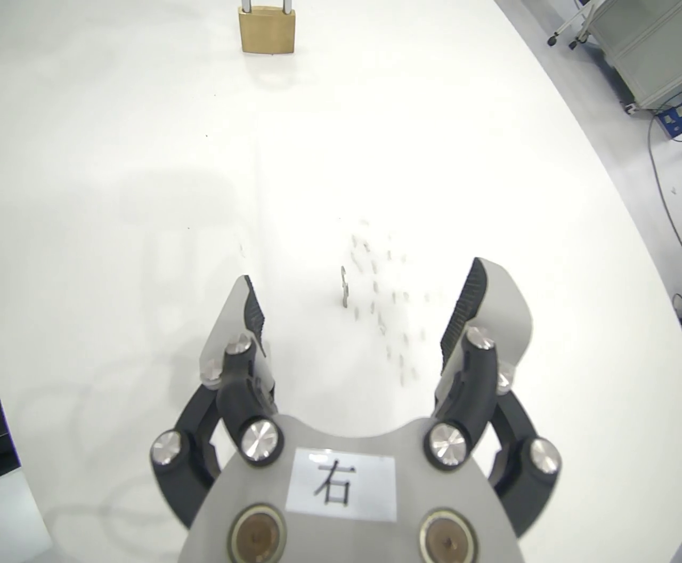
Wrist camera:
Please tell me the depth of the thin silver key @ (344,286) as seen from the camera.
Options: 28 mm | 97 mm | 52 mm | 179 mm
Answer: 179 mm
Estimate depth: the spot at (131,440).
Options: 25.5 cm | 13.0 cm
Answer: 13.0 cm
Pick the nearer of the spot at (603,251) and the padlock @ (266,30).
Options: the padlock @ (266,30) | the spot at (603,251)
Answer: the padlock @ (266,30)
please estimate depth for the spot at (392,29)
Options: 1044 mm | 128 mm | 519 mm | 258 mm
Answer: 258 mm
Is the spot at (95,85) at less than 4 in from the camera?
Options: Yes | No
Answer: No
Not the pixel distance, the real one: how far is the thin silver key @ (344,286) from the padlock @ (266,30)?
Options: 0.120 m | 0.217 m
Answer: 0.217 m
